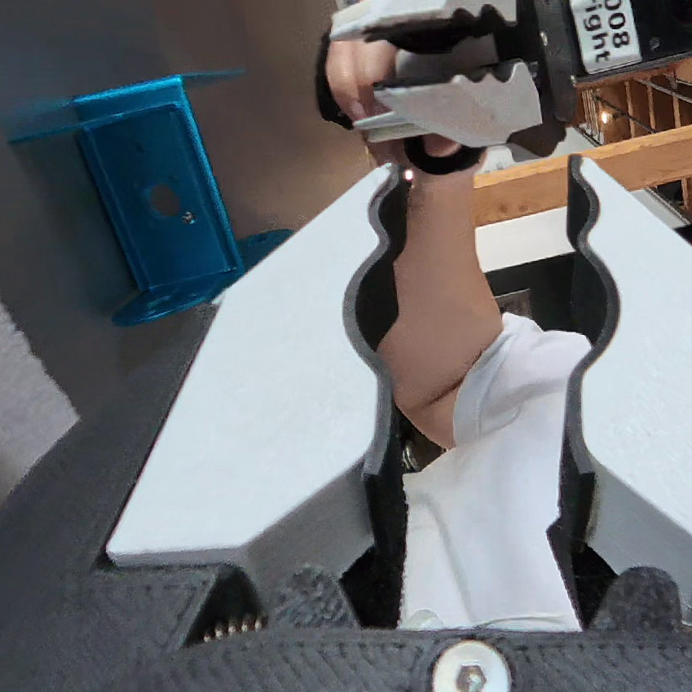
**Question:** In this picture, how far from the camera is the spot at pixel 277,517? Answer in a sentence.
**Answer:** The spot at pixel 277,517 is at a depth of 7.3 cm.

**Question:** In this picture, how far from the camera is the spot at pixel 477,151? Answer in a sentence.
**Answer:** The spot at pixel 477,151 is at a depth of 25.7 cm.

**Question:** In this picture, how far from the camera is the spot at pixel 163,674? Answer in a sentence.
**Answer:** The spot at pixel 163,674 is at a depth of 6.1 cm.

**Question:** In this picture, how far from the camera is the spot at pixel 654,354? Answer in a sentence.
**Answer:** The spot at pixel 654,354 is at a depth of 7.9 cm.

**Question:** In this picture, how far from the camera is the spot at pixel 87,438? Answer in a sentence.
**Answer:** The spot at pixel 87,438 is at a depth of 8.6 cm.

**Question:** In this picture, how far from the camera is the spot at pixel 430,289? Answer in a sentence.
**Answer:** The spot at pixel 430,289 is at a depth of 36.9 cm.

